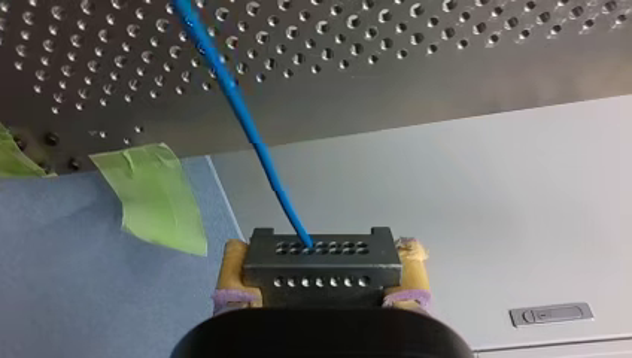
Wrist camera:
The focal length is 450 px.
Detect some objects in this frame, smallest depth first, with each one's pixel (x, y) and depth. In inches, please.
1. green tape: [14, 163]; 15.4 in
2. green tape: [160, 206]; 16.3 in

